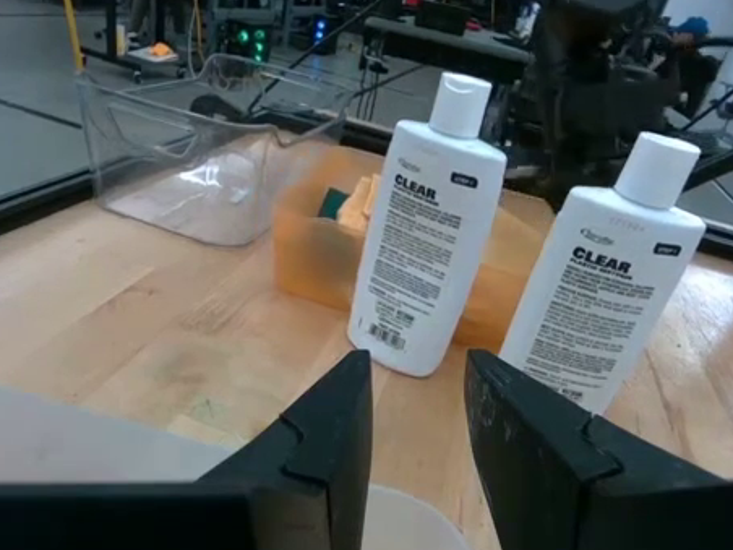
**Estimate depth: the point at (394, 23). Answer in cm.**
108.8 cm.

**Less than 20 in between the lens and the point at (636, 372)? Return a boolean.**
true

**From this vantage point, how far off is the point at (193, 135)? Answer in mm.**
The depth is 378 mm.

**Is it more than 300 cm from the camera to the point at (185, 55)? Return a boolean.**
true

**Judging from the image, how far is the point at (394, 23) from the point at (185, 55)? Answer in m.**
About 3.932 m.

